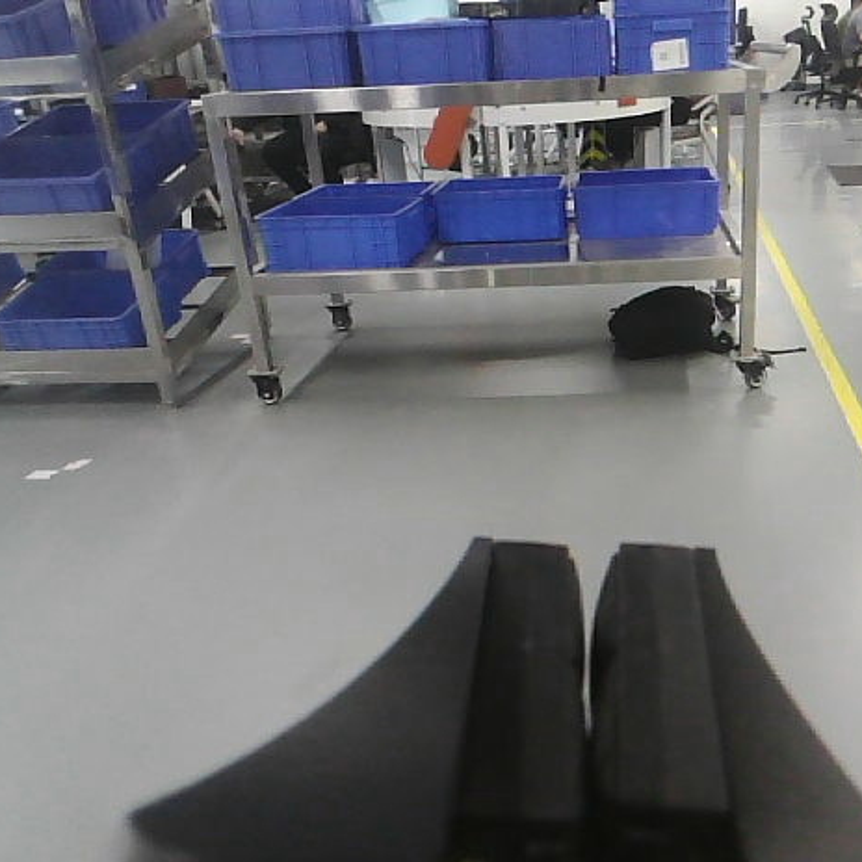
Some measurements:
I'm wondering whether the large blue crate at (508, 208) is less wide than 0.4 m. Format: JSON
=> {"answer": true}
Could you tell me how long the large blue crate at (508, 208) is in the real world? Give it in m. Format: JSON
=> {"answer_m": 0.40}
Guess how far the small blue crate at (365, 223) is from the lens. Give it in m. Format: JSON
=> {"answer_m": 2.60}
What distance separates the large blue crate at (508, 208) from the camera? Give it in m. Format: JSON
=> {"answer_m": 2.89}
